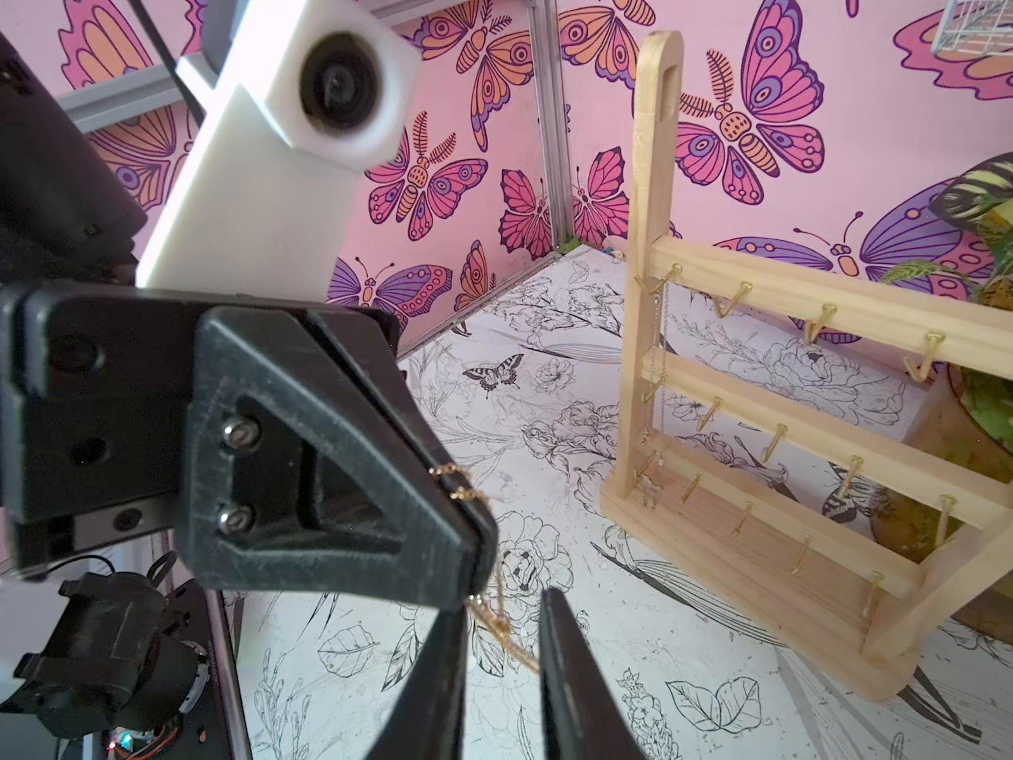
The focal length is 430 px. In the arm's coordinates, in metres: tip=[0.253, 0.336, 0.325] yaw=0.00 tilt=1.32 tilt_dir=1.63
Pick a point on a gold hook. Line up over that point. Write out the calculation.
Gold hook: pixel (937, 335)
Going straight down, the gripper lands at: (504, 616)
Gap right in the image ≈ 0.186 m
Gap up in the image ≈ 0.117 m
Image right, in the arm's axes = (cos(yaw), sin(yaw)) = (cos(0.00), sin(0.00)) = (1.000, 0.000)
Image up, in the arm's axes = (-sin(yaw), cos(yaw)) = (0.000, 1.000)
Move = gap right × image right + gap up × image up = 0.186 × (1.000, 0.000) + 0.117 × (0.000, 1.000) = (0.186, 0.117) m
Goal = tip + move = (0.253, 0.336) + (0.186, 0.117) = (0.439, 0.453) m
Length of the move = √(0.186² + 0.117²) = 0.220 m
Already lined up (within 0.02 m)? 0.220 ≥ 0.02, so no
